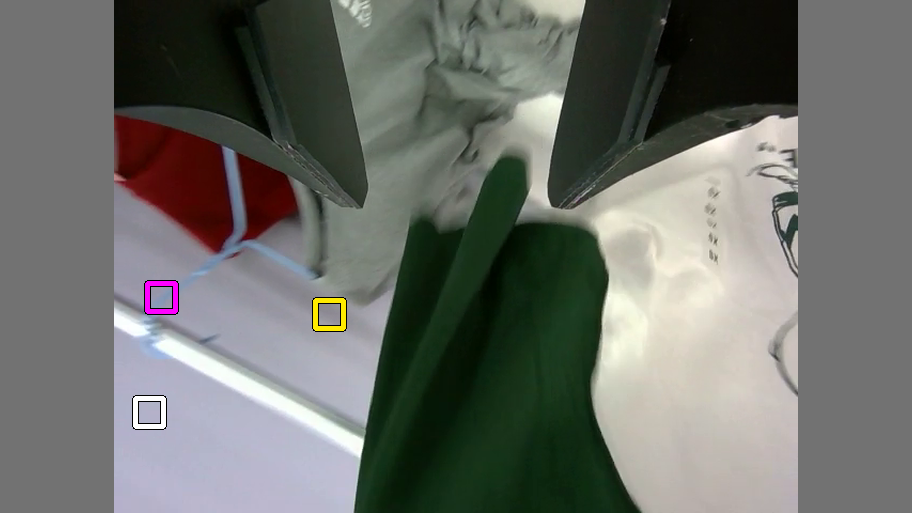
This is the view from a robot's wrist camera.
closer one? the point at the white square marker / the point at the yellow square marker The point at the white square marker, by the look of it.
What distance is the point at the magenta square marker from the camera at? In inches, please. About 19.7 inches from the camera.
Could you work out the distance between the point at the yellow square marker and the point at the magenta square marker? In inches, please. I get 7.7 inches.
